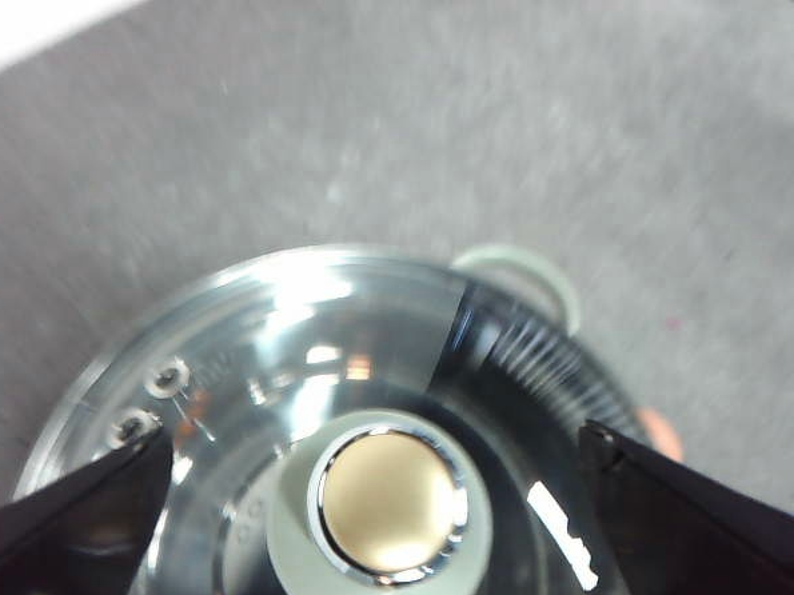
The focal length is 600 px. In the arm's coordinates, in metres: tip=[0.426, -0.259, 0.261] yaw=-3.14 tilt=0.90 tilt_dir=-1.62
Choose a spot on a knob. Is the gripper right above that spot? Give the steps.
Knob: pixel (387, 504)
Spot straight below the gripper: (367, 500)
Error right in the image ~ 0.006 m
Error up in the image ~ -0.001 m
Image right, in the arm's axes = (cos(yaw), sin(yaw)) = (cos(-3.14), sin(-3.14)) = (-1.000, -0.002)
Image up, in the arm's axes = (-sin(yaw), cos(yaw)) = (0.002, -1.000)
Move = error right * image right + error up * image up = 0.006 * (-1.000, -0.002) + (-0.001) * (0.002, -1.000) = (-0.006, 0.001) m
Target = tip + move = (0.426, -0.259) + (-0.006, 0.001) = (0.420, -0.258) m
Distance to move = sqrt((-0.006)**2 + 0.001**2) = 0.006 m
Lined up (within 0.02 m)? 0.006 < 0.02, so yes
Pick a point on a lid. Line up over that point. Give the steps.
Lid: pixel (340, 307)
Spot straight below the gripper: (367, 500)
Error right in the image ~ -0.010 m
Error up in the image ~ 0.104 m
Image right, in the arm's axes = (cos(yaw), sin(yaw)) = (cos(-3.14), sin(-3.14)) = (-1.000, -0.002)
Image up, in the arm's axes = (-sin(yaw), cos(yaw)) = (0.002, -1.000)
Move = error right * image right + error up * image up = -0.010 * (-1.000, -0.002) + 0.104 * (0.002, -1.000) = (0.010, -0.104) m
Target = tip + move = (0.426, -0.259) + (0.010, -0.104) = (0.436, -0.363) m
Distance to move = sqrt(0.010**2 + (-0.104)**2) = 0.104 m
Lined up before moving (within 0.02 m)? 0.104 >= 0.02, so no
